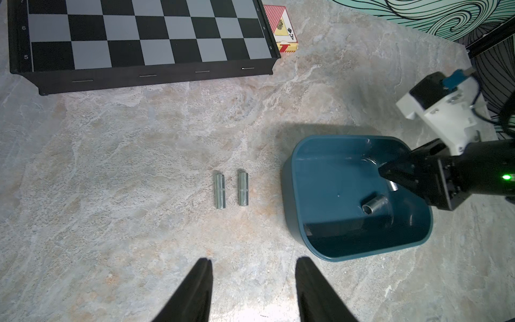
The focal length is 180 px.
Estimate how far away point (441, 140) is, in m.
0.233
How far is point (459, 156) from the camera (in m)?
0.212
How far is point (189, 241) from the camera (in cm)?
25.0
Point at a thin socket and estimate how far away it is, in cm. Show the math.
Location: (242, 176)
Endpoints: (243, 172), (243, 205)
Size in pixels = 205 - 172 = 33 px
Real size ≈ 4.8 cm
Depth = focal length * real size / size in pixels = 180 * 4.8 / 33 = 26.2 cm
